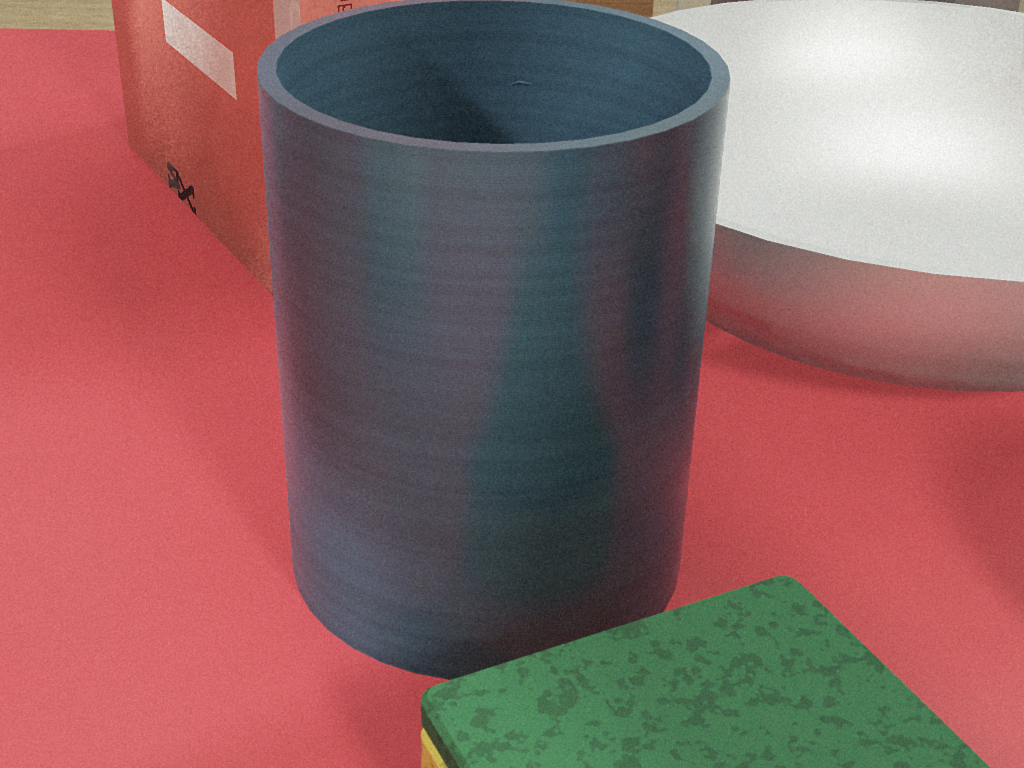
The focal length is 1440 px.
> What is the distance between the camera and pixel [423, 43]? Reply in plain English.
Roughly 10.5 inches.
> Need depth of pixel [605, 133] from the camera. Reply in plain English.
About 10.7 inches from the camera.
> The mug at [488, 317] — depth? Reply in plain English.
The depth is 8.5 inches.
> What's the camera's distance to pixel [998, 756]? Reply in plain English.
Approximately 9.5 inches.
